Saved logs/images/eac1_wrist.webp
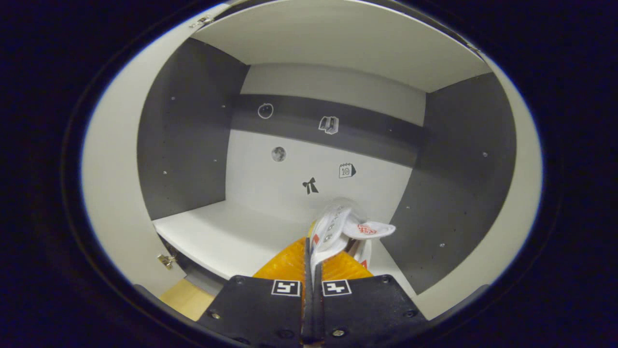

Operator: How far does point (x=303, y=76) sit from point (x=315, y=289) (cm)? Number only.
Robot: 42.6
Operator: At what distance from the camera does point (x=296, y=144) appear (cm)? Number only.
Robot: 35.3
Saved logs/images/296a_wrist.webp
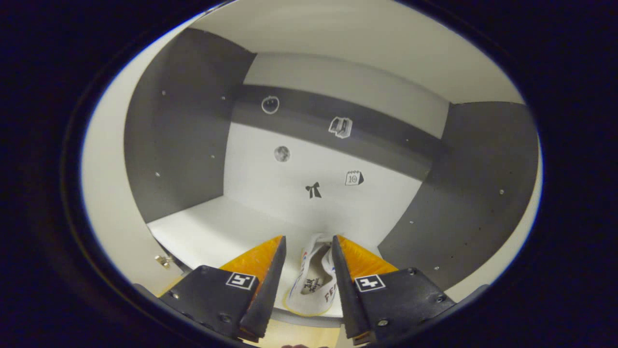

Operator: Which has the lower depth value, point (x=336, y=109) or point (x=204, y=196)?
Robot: point (x=336, y=109)
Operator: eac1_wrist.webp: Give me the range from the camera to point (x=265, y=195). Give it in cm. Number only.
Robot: 40.4
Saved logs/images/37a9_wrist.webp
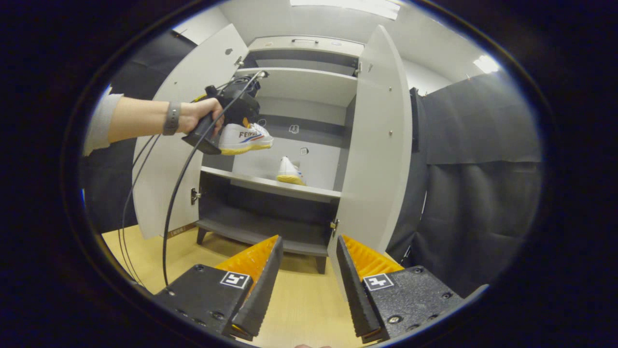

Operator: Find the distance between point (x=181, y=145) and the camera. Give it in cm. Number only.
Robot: 30.7
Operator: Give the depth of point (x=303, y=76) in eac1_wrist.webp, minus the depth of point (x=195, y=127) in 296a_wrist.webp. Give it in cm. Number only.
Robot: 7.8
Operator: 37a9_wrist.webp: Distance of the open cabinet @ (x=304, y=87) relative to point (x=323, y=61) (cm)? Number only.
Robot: 18.1
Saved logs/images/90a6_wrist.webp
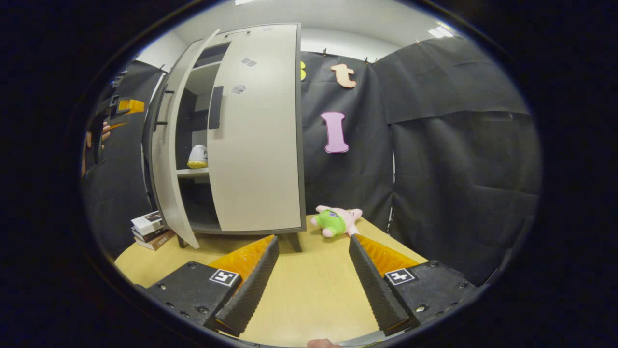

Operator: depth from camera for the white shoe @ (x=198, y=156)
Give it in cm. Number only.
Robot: 36.4
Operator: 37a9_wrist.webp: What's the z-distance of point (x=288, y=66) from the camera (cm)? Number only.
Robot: 56.2
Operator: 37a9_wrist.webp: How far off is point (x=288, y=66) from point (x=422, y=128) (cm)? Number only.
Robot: 107.3
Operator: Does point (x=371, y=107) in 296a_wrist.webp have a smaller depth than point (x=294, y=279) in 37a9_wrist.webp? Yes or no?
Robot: Yes
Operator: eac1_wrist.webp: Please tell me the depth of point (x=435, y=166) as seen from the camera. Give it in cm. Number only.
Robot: 21.9
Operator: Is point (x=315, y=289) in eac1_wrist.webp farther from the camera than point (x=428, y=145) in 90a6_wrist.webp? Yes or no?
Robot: No
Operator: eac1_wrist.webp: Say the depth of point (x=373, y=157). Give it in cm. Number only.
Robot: 32.8
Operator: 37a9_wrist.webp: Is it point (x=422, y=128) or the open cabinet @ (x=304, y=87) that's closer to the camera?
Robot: open cabinet @ (x=304, y=87)
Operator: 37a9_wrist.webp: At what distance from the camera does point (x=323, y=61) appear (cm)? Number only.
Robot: 49.2
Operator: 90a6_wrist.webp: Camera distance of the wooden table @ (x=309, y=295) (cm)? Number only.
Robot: 28.2
